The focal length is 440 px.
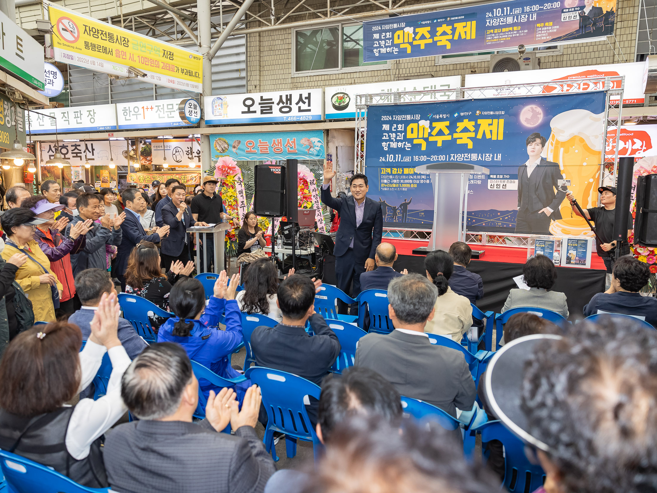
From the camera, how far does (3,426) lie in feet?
4.87

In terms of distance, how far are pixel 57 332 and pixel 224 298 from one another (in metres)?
1.27

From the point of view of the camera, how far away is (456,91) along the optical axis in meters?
7.96

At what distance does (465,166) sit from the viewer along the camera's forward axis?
18.7 feet

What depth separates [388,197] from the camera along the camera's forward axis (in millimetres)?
7309

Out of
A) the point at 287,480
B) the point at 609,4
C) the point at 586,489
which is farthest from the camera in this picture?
the point at 609,4

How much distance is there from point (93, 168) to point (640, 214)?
15799 mm

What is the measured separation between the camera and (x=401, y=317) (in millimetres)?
2096

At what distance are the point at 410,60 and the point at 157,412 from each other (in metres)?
10.7

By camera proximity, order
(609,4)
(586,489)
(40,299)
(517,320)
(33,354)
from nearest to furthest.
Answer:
(586,489) < (33,354) < (517,320) < (40,299) < (609,4)

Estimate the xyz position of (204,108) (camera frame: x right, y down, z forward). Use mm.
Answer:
(-3048, -3402, 10744)

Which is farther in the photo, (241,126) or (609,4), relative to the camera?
(241,126)

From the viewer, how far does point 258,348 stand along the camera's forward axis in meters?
2.32

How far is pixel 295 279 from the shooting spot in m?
2.44

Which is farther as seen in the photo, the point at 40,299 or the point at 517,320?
the point at 40,299

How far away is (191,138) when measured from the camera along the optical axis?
12.7 metres

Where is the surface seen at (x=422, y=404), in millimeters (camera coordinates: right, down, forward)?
(380, 635, 1744)

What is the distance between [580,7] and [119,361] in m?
7.31

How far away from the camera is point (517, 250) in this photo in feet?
21.2

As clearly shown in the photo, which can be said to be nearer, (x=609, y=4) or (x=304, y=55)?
(x=609, y=4)

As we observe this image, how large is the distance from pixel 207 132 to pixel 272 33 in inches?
132

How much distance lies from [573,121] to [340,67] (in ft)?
21.6

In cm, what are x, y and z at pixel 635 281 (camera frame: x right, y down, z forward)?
(215, 25, 302)
